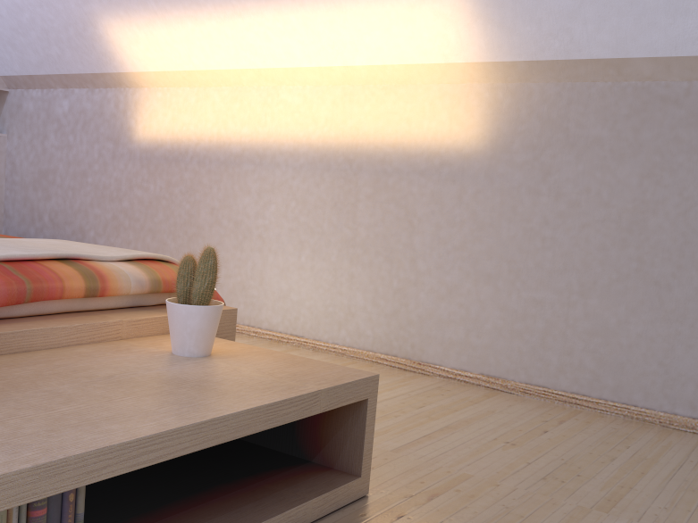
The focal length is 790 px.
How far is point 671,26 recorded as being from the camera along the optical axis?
273 centimetres

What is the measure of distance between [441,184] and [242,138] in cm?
113

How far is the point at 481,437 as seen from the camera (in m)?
2.54

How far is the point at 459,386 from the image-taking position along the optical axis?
323 centimetres

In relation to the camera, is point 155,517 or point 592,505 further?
point 592,505

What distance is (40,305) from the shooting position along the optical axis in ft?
6.52

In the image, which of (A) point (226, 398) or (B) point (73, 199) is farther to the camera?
(B) point (73, 199)

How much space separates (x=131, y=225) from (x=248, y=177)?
34.7 inches

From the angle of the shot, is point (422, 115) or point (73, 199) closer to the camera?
point (422, 115)

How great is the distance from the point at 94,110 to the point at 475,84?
7.78ft

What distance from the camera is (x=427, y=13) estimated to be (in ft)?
10.3

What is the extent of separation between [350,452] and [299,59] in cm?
222

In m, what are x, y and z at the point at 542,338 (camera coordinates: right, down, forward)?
(0.76, 0.31, 3.14)

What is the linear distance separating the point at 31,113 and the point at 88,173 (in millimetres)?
659

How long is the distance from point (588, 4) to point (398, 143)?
0.99m

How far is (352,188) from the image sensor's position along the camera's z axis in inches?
142

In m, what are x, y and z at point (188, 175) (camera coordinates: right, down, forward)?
(-0.85, -0.45, 4.17)

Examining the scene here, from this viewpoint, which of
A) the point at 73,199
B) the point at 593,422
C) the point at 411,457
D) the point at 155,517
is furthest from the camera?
the point at 73,199

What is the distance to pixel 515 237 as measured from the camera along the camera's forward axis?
3198 millimetres

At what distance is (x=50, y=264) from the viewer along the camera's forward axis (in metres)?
2.07

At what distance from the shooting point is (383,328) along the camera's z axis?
3.54 meters

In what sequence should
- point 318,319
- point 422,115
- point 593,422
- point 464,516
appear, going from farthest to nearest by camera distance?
point 318,319, point 422,115, point 593,422, point 464,516

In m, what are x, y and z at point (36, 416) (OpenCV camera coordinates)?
(-0.54, 0.27, 1.35)
